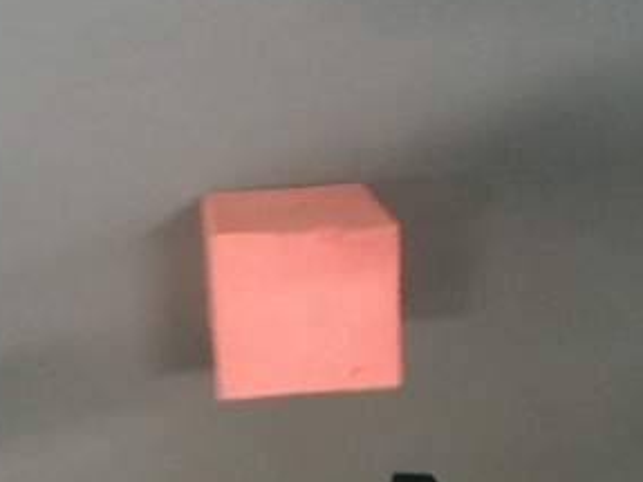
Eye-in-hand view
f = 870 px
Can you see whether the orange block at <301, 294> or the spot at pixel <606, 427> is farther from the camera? That would be the spot at pixel <606, 427>.
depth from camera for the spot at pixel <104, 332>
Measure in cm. Roughly 34.4 cm.
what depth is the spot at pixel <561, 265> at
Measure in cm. Around 36.6 cm.
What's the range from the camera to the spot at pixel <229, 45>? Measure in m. Its depth is about 0.318 m.
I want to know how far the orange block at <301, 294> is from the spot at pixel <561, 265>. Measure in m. I'd say 0.125 m.
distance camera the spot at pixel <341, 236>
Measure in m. It's roughly 0.289 m from the lens.
